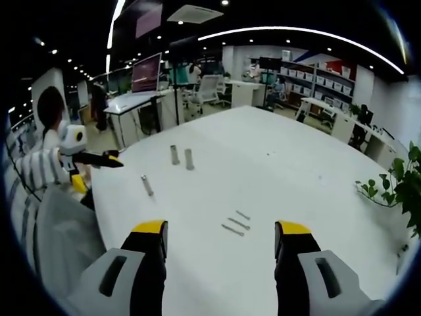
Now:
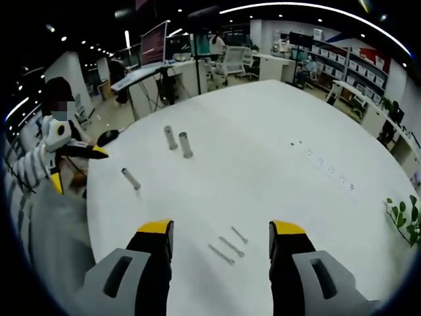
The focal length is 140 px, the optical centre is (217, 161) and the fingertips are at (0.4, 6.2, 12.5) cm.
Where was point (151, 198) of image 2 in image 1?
[166, 202]
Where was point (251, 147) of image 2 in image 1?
[239, 159]
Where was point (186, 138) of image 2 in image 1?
[190, 154]
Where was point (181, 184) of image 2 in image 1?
[190, 188]
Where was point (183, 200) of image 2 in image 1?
[194, 199]
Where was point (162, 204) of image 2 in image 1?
[176, 206]
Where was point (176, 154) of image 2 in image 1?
[179, 167]
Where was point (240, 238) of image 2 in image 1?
[244, 217]
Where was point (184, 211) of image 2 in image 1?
[196, 206]
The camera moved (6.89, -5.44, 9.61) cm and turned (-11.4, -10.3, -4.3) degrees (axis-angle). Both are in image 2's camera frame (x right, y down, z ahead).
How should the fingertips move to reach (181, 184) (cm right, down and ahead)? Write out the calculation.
Same point in image 1: (190, 188)
Lens distortion: small
With the camera's turn undone = (190, 188) rotated by (11.4, 10.3, 4.3) degrees = (215, 158)
Parallax in x = 215 - 181 = 34 px
Pixels from centre = 215 - 217 = -2 px
Depth = (focal length · move right - pixels from centre · move ahead) / parallax = (140 · 6.89 - (-2) · 9.61) / 34 = (964.6 - (-19.22)) / 34 = 983.82 / 34 = 28.9 cm
Right of the camera ≈ -7.5 cm
Down from the camera ≈ 5.0 cm
From the fingertips = (right, down, depth) - fingertips = (-7.5, 5.0, 28.9) - (0.4, 6.2, 12.5) = (-7.9, -1.2, 16.4) cm
Between the fingers? no
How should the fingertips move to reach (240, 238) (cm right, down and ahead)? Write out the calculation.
Same point in image 1: (244, 217)
Lens distortion: too large to triangulate
Depth by eye ≈ 20.6 cm
Right of the camera ≈ 3.9 cm
Down from the camera ≈ 12.8 cm
From the fingertips = (right, down, depth) - fingertips = (3.9, 12.8, 20.6) - (0.4, 6.2, 12.5) = (3.5, 6.6, 8.1) cm
Between the fingers? no
